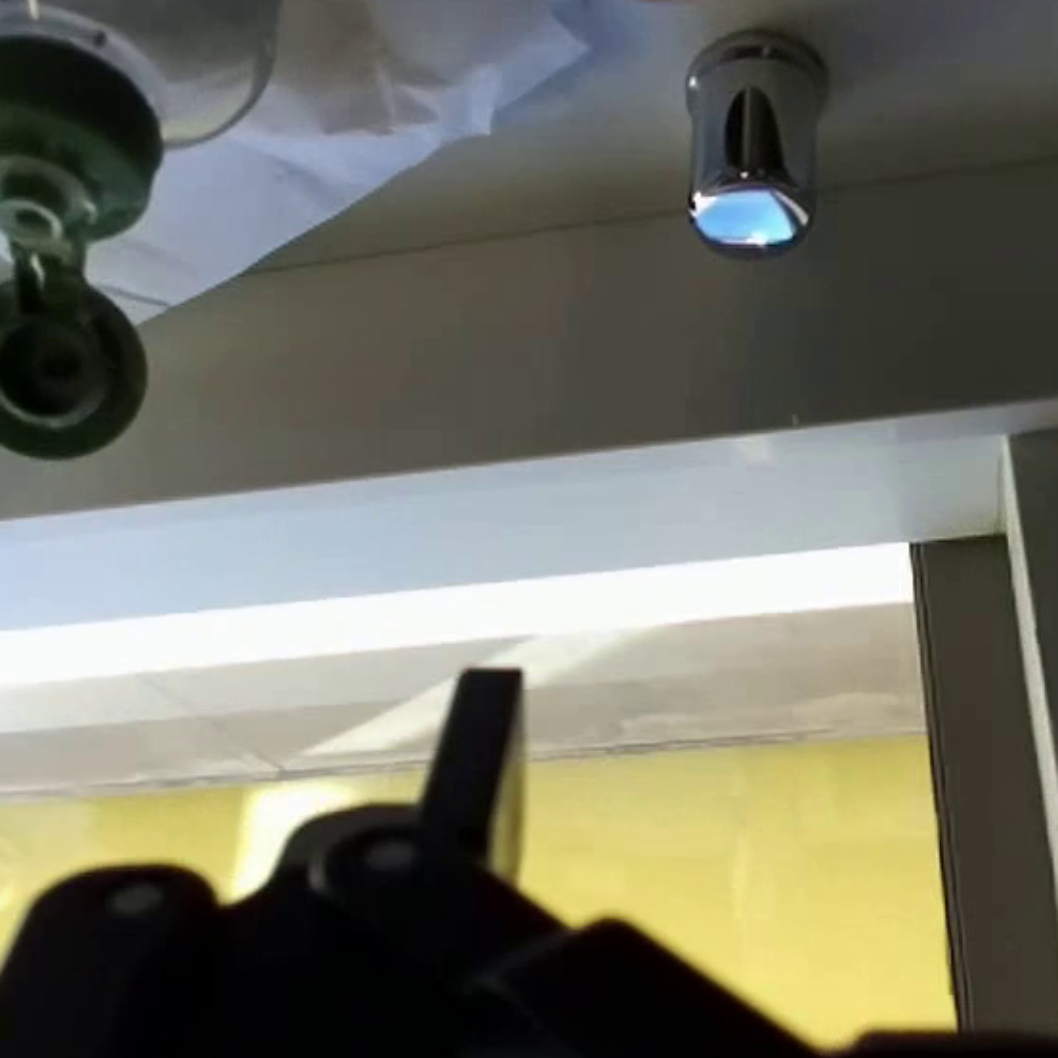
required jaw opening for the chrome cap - 40 mm
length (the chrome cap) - 71 mm
